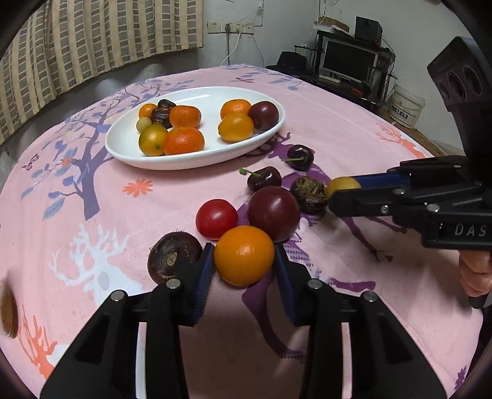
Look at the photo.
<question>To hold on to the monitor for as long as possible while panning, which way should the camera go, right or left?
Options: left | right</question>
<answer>right</answer>
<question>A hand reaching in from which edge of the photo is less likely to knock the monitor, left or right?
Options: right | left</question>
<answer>left</answer>
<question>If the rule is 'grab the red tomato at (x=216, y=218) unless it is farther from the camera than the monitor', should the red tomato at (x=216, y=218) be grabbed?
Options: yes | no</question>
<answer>yes</answer>
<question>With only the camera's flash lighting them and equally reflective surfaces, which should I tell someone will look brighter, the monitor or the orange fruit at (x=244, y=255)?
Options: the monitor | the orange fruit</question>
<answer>the orange fruit</answer>
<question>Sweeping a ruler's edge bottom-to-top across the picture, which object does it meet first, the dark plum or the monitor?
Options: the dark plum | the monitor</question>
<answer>the dark plum</answer>
